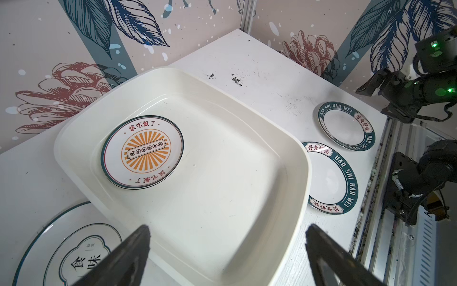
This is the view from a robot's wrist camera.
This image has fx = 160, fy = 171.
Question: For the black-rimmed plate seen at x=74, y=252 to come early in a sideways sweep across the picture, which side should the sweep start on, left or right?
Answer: left

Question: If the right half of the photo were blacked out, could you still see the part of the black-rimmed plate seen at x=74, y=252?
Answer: yes

